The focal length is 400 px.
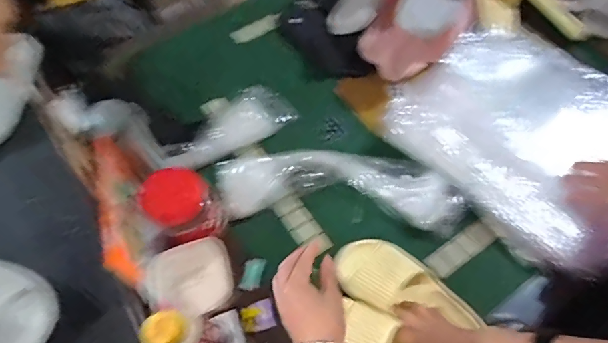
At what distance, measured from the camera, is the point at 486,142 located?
67.2 cm

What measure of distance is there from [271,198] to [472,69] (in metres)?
0.45

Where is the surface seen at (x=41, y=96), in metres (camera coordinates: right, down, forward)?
(-0.463, -0.132, 0.765)

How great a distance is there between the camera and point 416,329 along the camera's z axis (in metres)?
0.53

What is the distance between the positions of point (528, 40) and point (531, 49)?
0.03 meters

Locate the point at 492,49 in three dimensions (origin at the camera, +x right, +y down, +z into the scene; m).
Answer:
(0.372, -0.239, 0.774)

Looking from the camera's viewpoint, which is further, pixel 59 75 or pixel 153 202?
pixel 59 75

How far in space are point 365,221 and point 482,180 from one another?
0.681 ft

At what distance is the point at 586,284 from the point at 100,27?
3.502ft

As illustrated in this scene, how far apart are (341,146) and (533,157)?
346mm

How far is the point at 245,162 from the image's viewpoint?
729mm

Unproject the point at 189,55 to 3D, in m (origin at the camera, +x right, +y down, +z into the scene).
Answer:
(-0.274, -0.282, 1.020)

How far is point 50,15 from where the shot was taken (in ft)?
2.95

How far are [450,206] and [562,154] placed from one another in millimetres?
243

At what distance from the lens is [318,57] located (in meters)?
0.94

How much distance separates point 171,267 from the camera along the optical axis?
0.60 meters

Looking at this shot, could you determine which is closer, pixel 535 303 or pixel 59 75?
pixel 535 303

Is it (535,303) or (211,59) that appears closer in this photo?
(535,303)

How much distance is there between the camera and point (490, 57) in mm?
768

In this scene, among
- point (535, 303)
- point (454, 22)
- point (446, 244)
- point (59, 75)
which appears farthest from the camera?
point (59, 75)

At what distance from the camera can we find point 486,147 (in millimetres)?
665

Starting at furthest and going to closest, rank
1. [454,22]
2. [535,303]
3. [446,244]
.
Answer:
[454,22] → [446,244] → [535,303]

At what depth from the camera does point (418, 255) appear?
0.68 meters
